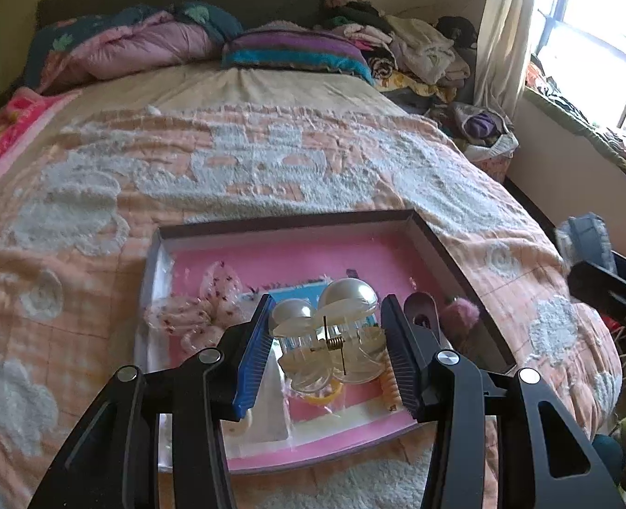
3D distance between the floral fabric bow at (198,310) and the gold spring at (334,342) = 0.154 m
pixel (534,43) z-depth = 1.227 m
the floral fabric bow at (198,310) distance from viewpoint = 0.214 m
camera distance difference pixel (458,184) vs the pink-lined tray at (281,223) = 0.181 m
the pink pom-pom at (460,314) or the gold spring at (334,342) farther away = the pink pom-pom
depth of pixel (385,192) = 0.417 m
